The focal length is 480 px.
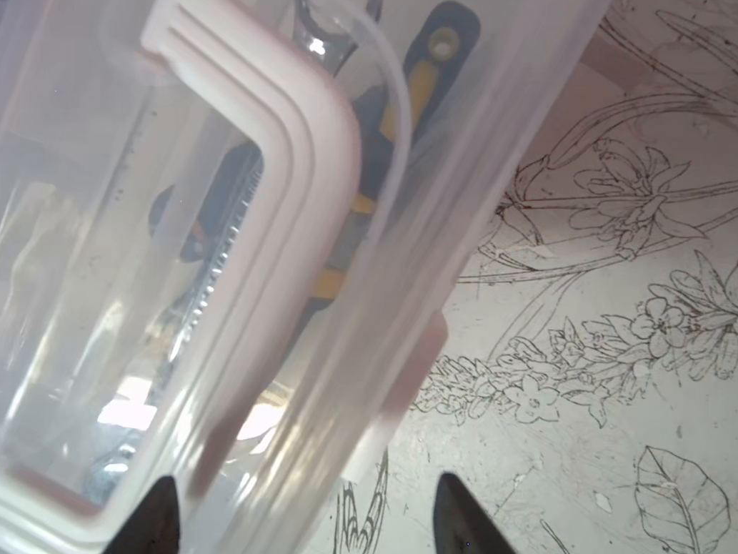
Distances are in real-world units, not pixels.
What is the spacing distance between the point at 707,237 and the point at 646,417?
72 millimetres

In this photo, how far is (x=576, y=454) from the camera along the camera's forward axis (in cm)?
22.6

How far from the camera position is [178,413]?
0.357 feet

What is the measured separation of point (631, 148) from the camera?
205mm

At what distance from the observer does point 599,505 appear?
0.229 meters

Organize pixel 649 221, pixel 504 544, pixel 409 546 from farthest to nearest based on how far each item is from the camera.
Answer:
pixel 409 546
pixel 649 221
pixel 504 544

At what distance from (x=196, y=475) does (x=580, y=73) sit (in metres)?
0.194

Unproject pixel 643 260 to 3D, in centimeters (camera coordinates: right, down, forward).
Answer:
(10.9, -0.8, 21.1)

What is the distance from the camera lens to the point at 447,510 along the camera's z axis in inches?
3.72

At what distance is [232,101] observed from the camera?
0.094 m

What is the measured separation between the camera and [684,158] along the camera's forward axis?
20.4cm

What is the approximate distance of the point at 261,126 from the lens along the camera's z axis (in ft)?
0.309

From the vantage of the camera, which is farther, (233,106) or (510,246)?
(510,246)

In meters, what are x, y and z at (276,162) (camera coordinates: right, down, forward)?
(-0.019, -0.022, 0.096)

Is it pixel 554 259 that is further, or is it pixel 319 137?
pixel 554 259

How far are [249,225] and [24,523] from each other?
0.291ft

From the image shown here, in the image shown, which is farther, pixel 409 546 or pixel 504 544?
pixel 409 546

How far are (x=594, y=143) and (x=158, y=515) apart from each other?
19.7 cm

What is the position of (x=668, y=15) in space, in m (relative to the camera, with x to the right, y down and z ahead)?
(0.114, -0.096, 0.196)

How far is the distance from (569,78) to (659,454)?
0.149 metres

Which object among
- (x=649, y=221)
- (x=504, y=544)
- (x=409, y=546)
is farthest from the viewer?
(x=409, y=546)

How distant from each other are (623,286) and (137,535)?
198mm

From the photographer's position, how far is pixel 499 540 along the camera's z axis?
84 mm
